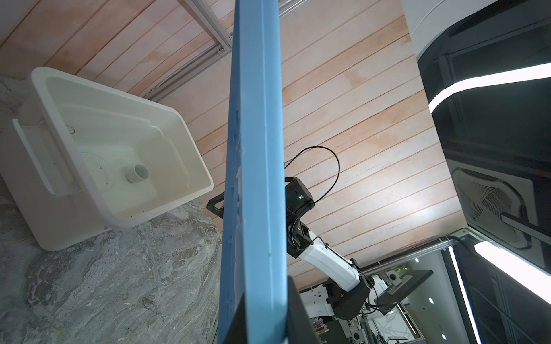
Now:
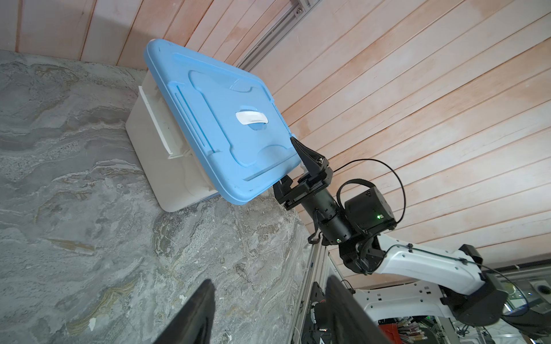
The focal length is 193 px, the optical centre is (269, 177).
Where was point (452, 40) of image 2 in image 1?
[335, 99]
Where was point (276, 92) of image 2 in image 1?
[200, 115]
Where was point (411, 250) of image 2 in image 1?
moved
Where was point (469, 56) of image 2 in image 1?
[345, 111]
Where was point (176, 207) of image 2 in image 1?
[64, 244]
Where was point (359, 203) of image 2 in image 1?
moved
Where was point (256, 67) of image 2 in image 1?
[179, 88]
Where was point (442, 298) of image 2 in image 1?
[327, 299]
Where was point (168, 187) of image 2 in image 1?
[51, 224]
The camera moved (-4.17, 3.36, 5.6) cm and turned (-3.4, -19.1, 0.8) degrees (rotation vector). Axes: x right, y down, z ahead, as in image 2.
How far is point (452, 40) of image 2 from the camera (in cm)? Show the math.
Match in image 1: (335, 99)
Lens distortion: small, but non-square pixels can throw off triangulation
Estimated depth ≈ 53.0 cm
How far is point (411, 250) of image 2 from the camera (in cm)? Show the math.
Match in image 1: it moved, so can't triangulate
Estimated depth ≈ 36.9 cm
